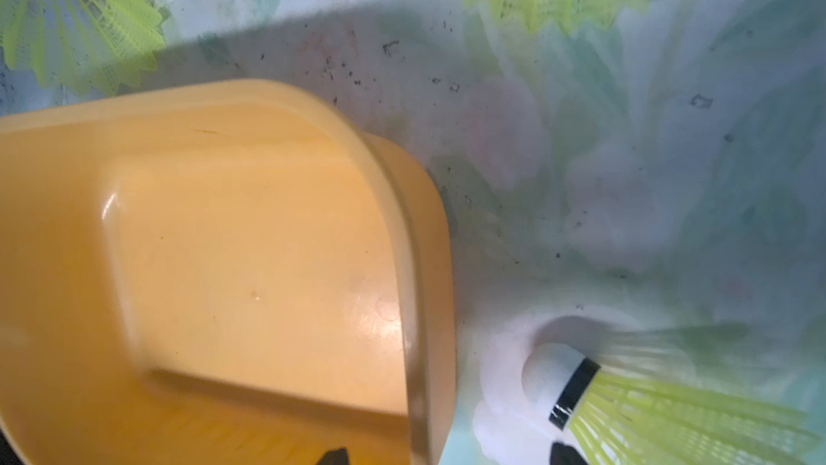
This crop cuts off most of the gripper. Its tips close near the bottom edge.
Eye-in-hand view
How far am I from the shuttlecock near (695,456), measured at the fingertips in cm? Reply in plain English.

approx 11.3 cm

